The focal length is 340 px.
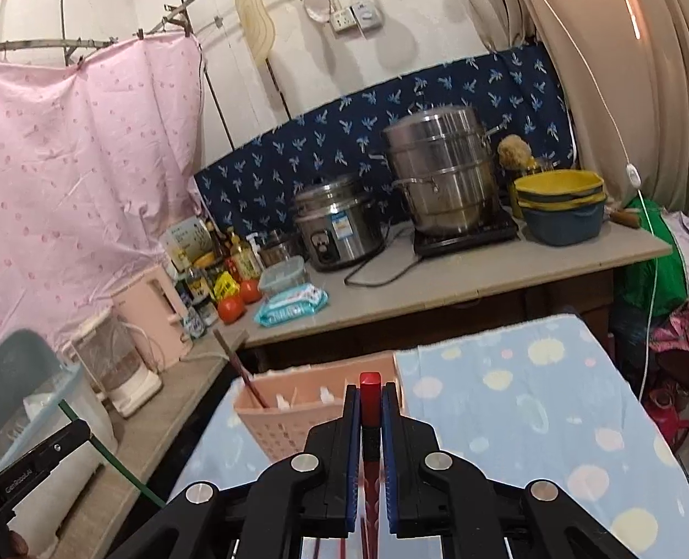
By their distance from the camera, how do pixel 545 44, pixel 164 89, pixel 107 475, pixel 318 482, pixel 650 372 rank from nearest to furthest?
pixel 318 482
pixel 107 475
pixel 650 372
pixel 545 44
pixel 164 89

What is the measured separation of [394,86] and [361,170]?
0.332m

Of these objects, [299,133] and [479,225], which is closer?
[479,225]

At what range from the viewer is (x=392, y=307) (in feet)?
2.340

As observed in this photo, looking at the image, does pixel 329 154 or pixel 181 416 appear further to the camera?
pixel 329 154

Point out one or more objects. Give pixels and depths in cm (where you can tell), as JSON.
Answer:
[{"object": "dark brown chopstick", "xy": [244, 377]}, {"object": "red chopstick", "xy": [371, 385], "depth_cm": 10.0}, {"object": "light blue dotted cloth", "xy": [535, 410], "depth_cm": 36.1}]

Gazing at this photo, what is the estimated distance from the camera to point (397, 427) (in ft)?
0.274

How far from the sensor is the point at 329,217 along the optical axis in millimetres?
975

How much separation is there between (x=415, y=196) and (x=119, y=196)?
97.2cm

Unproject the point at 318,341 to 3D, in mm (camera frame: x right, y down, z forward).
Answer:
(-71, 164, 903)

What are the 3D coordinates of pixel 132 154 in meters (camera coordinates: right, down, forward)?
(-0.770, -0.466, 1.003)

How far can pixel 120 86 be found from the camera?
904mm

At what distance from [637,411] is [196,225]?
1488mm

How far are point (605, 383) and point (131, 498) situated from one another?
0.738 m

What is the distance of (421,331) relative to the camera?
830 millimetres

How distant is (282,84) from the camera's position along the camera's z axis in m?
1.196

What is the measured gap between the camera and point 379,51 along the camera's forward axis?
3.529ft

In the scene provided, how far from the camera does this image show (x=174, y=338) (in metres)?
0.804
